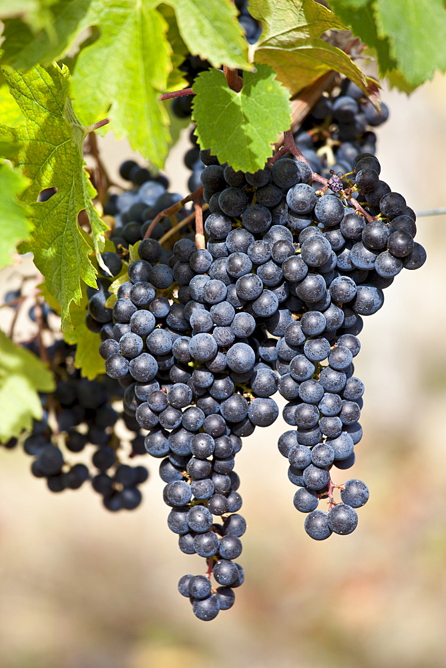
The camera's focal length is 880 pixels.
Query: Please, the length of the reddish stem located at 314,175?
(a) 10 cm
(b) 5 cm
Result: b
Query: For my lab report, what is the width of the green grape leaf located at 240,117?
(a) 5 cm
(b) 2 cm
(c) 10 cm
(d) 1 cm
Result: a
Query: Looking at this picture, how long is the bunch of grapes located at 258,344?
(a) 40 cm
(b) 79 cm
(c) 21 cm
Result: c
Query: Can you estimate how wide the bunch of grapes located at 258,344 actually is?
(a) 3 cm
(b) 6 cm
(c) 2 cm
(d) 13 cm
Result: d
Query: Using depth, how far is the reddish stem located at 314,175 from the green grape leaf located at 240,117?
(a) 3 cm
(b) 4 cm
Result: b
